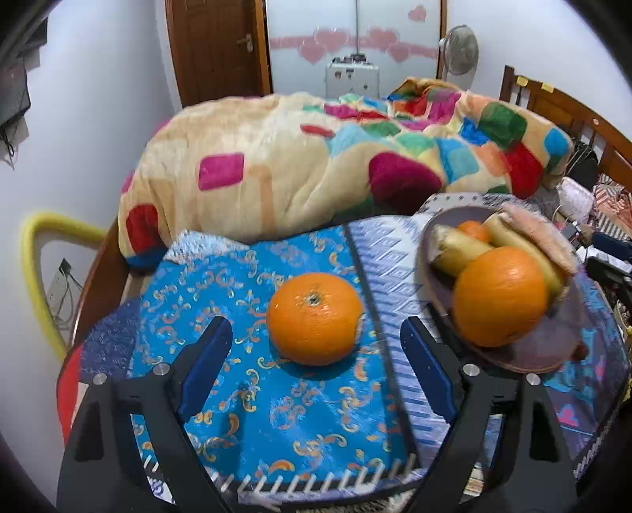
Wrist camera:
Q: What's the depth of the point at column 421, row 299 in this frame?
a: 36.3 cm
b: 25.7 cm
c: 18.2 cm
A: c
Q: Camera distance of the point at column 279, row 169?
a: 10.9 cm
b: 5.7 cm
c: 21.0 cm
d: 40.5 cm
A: d
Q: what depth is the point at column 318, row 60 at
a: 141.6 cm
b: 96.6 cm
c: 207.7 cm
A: a
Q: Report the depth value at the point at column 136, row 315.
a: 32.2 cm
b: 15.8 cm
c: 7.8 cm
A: a
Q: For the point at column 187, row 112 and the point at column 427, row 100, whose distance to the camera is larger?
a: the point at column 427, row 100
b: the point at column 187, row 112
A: a
